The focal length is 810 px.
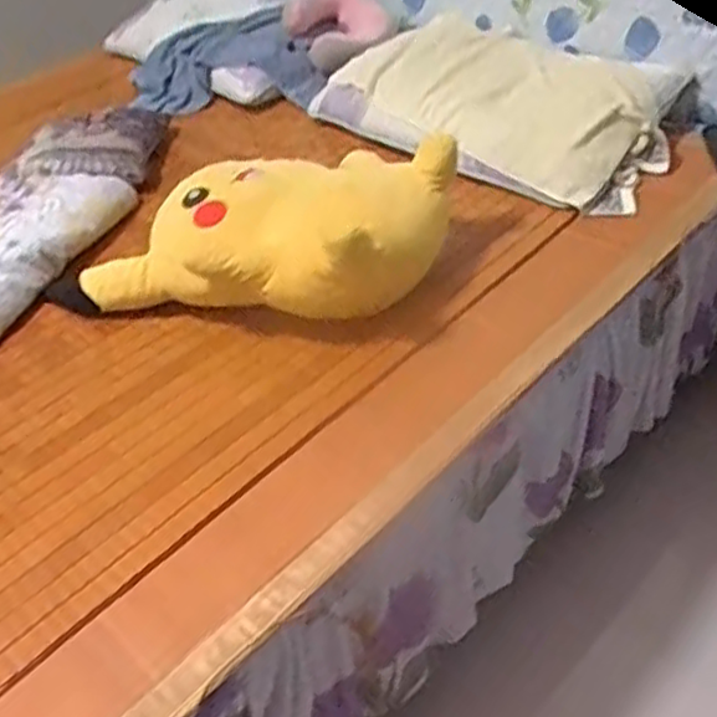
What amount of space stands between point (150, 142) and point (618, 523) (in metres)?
1.28

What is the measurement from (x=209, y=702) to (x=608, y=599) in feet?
3.74

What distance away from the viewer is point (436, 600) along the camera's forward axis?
3.652ft

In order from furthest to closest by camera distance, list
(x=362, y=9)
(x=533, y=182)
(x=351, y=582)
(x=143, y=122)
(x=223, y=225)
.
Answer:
1. (x=362, y=9)
2. (x=143, y=122)
3. (x=533, y=182)
4. (x=223, y=225)
5. (x=351, y=582)

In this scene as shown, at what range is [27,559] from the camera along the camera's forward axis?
95.9 cm

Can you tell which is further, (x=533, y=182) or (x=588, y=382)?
(x=533, y=182)

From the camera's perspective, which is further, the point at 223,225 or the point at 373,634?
the point at 223,225

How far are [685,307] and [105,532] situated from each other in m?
0.97

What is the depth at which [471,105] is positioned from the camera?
60.74 inches

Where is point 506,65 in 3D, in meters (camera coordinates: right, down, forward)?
(0.290, -0.575, 1.571)

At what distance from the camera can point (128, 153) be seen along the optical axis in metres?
1.62

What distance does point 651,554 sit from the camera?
172.4 cm

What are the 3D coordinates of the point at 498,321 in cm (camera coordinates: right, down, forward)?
(20.5, -5.4, 117.8)

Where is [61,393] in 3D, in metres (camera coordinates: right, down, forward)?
(-0.425, 0.050, 1.177)

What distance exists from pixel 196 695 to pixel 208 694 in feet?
0.04

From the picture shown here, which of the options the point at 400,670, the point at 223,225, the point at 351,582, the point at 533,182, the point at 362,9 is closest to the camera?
the point at 351,582

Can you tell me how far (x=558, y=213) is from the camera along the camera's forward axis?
1.36 meters

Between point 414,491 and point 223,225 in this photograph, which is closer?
point 414,491

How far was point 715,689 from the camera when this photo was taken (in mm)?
1542

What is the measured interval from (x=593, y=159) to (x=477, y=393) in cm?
56.2

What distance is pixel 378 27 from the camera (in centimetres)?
197.6

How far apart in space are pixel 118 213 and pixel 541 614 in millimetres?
1189

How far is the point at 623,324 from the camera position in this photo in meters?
1.21
